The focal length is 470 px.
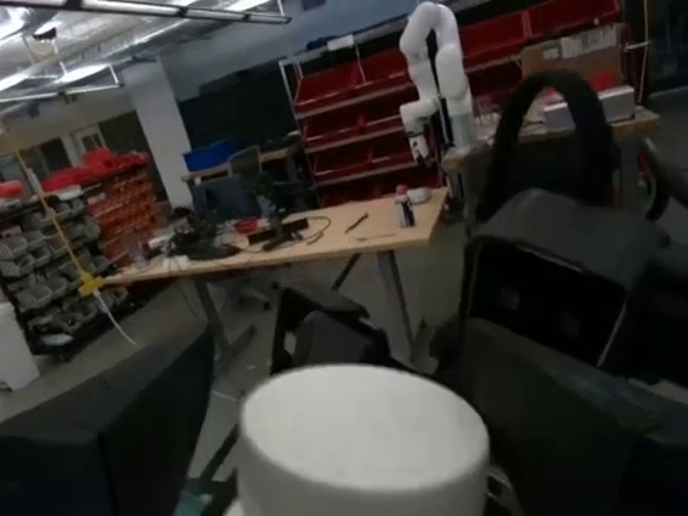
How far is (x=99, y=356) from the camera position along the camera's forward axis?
10.277ft

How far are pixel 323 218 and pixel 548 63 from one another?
1.55 m

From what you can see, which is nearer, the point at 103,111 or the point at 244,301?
the point at 244,301

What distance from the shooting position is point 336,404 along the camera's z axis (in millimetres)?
85

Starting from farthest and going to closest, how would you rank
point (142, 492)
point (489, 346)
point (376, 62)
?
point (376, 62) → point (489, 346) → point (142, 492)

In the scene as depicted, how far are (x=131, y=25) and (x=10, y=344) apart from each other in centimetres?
376.0

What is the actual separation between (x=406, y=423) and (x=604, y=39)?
3.10 m

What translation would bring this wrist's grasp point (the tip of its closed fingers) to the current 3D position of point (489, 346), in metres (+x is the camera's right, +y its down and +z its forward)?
(0.028, -0.002, -0.013)

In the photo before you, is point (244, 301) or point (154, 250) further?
point (244, 301)

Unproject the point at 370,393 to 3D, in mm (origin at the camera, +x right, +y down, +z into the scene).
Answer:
(5, 26, 88)

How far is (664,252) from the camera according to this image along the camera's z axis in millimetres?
137

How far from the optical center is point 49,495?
0.145ft

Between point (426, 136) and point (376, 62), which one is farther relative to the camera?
point (376, 62)

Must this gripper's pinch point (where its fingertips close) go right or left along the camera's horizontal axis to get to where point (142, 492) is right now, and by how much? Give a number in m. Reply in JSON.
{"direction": "left", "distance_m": 0.031}

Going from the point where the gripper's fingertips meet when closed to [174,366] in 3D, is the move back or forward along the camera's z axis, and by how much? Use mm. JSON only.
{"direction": "back", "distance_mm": 33}

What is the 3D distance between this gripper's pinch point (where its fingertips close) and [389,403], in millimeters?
26

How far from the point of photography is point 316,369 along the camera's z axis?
0.10 meters

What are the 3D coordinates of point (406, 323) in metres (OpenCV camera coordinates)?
(0.317, 0.337, 2.428)

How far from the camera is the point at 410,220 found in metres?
2.20

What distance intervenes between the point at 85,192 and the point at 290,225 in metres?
1.97

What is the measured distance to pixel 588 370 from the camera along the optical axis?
0.267 feet

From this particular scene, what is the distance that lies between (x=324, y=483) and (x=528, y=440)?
0.04 metres

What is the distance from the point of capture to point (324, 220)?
2.62m

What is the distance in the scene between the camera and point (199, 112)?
4687 millimetres

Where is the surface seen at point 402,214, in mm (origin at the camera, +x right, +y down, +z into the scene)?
(271, -208, 2243)

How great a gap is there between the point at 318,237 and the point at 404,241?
518mm

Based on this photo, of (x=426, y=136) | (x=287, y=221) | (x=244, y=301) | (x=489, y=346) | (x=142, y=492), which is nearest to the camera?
(x=142, y=492)
